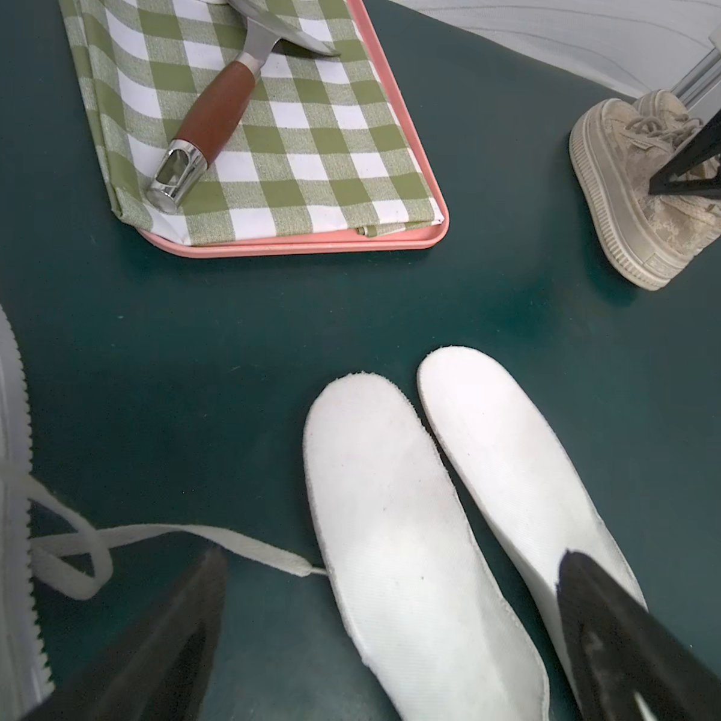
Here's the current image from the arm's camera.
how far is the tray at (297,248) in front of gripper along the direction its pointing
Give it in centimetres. 18.7 centimetres
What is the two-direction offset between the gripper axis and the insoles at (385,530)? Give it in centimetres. 0.5 centimetres left, then 7.2 centimetres down
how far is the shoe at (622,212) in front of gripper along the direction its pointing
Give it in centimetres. 35.2 centimetres
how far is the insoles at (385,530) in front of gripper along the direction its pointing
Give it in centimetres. 7.7 centimetres
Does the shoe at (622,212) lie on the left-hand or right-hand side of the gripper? right
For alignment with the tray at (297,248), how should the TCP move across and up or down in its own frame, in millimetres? 61 millimetres left, then 31 millimetres up
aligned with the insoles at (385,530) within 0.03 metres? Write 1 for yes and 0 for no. 0
